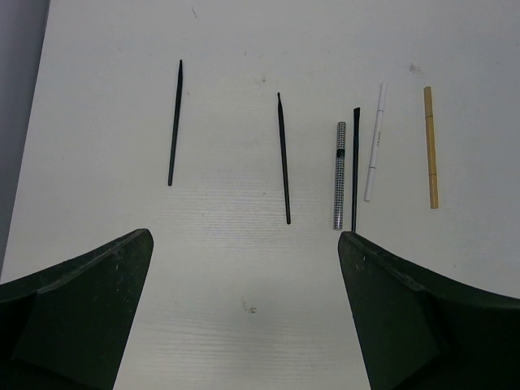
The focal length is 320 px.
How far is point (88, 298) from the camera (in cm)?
9.5
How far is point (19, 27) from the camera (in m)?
0.401
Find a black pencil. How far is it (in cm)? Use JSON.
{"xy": [175, 122], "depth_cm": 38.3}
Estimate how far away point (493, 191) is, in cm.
36.9
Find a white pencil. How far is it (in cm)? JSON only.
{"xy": [374, 142], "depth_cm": 37.8}
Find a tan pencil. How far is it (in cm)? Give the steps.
Pixel: (431, 146)
Endpoints: (427, 86), (434, 208)
Apparent size = sqrt((434 - 427)**2 + (208 - 86)**2) = 122 px
Real size ~ 15.3 cm
Distance = focal length * real size / apparent size = 320 * 15.3 / 122 = 40.1 cm
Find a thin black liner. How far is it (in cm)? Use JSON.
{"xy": [355, 166], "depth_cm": 37.2}
